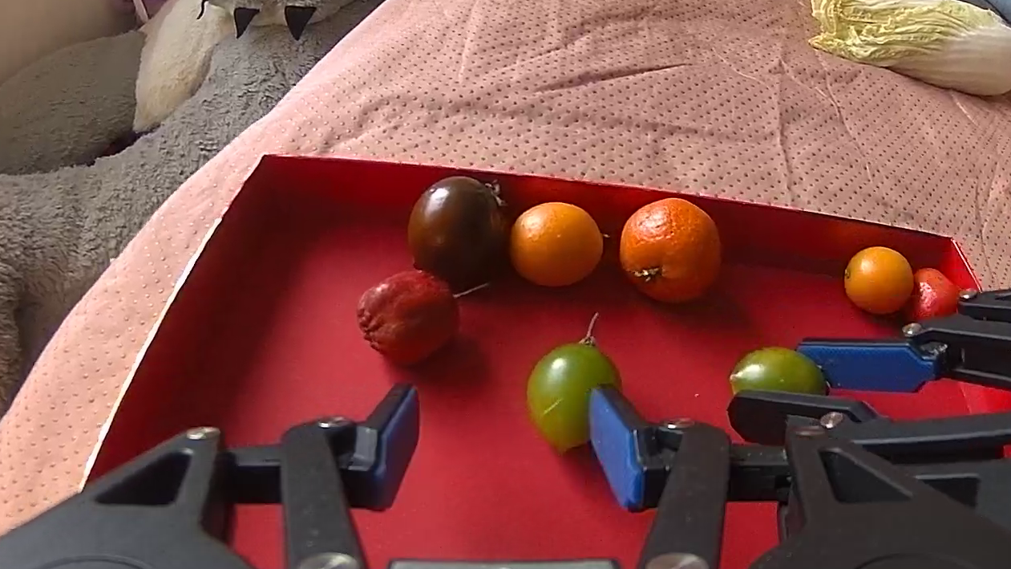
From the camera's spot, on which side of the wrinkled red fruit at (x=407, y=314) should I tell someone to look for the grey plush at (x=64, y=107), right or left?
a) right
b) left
b)
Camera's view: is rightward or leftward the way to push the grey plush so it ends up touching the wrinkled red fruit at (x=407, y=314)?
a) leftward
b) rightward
b)
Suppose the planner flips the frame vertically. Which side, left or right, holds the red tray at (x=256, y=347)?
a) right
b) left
b)
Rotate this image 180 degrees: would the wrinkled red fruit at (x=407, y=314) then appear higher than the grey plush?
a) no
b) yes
b)
